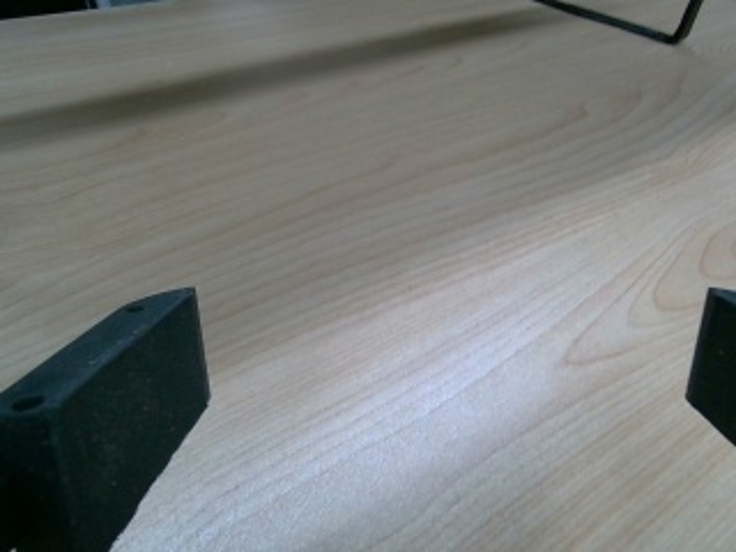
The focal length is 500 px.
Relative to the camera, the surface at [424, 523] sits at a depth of 4.4 in.
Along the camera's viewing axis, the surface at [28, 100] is 10.7 in out.
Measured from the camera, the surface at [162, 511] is 4.5 in away.
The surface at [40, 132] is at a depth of 9.7 in.
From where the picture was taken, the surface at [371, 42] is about 14.2 in away.
